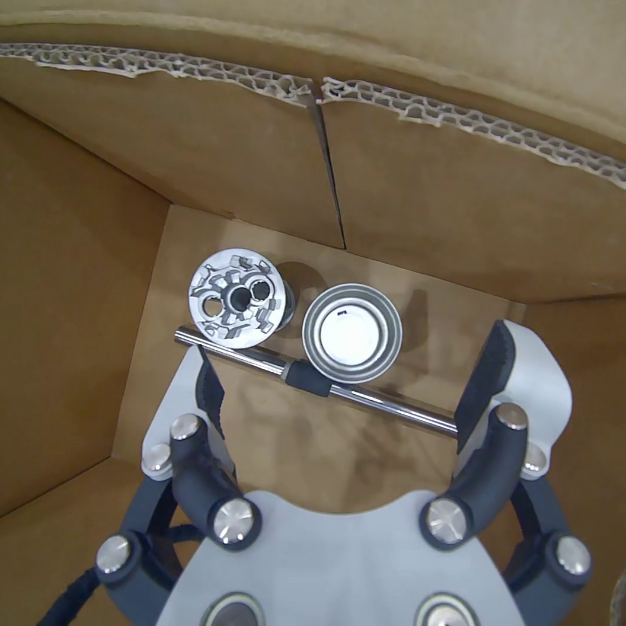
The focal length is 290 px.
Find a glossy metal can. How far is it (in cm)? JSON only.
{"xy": [352, 341], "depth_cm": 11.2}
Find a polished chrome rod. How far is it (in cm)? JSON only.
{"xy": [393, 406], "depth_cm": 20.5}
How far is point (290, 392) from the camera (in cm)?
22.3
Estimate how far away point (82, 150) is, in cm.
14.6
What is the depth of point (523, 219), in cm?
9.5
